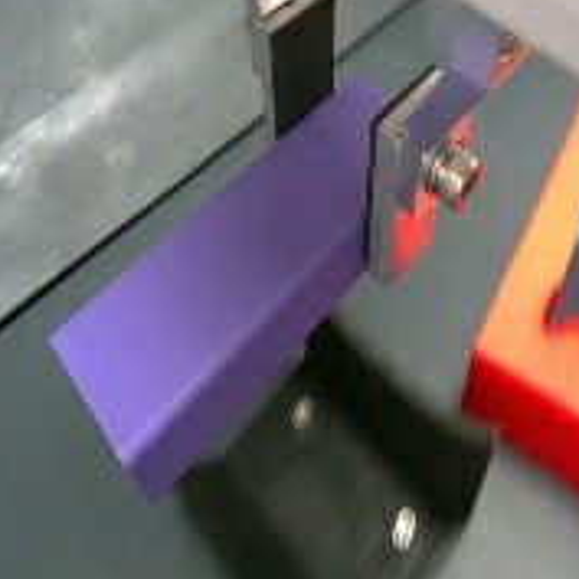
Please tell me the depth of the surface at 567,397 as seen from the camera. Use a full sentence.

From where the picture was taken, the surface at 567,397 is about 0.244 m away.

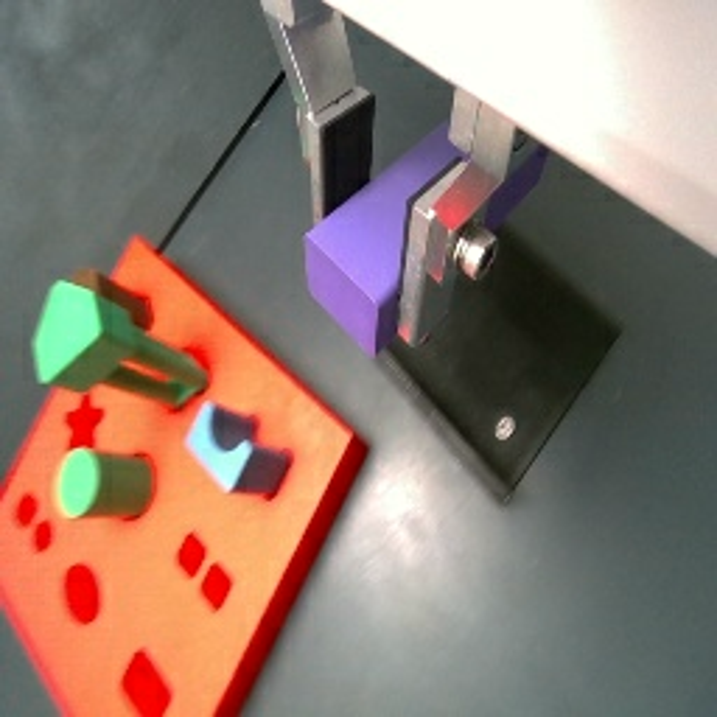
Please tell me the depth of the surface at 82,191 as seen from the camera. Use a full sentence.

From where the picture was taken, the surface at 82,191 is about 0.377 m away.

